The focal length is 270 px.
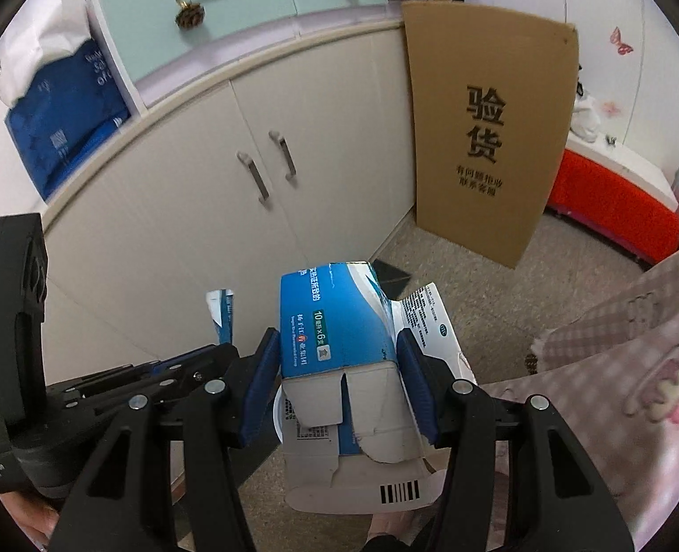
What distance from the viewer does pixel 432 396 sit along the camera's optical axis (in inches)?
2.98

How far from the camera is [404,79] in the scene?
602mm

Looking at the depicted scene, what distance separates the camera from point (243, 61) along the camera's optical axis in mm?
295

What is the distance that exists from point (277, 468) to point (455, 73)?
1.170 metres

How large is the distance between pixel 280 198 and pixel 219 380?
45.7 cm

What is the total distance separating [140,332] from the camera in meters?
0.361

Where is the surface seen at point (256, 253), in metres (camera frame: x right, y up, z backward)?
(-0.159, 0.043, -0.509)

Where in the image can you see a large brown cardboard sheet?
(489, 135)

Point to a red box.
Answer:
(613,201)

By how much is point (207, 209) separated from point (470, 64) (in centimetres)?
65.2

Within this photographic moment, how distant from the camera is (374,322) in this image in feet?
0.373

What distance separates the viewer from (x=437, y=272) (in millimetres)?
914

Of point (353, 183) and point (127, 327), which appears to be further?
point (353, 183)

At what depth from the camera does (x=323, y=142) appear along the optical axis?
0.510 m

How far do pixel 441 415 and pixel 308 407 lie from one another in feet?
0.169

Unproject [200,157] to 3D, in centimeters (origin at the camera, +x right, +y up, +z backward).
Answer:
(-20.1, 16.9, -33.0)

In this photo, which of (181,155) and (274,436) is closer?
(181,155)

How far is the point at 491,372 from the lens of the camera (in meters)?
0.682

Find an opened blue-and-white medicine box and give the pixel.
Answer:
[334, 312]

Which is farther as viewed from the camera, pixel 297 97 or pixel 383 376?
pixel 297 97
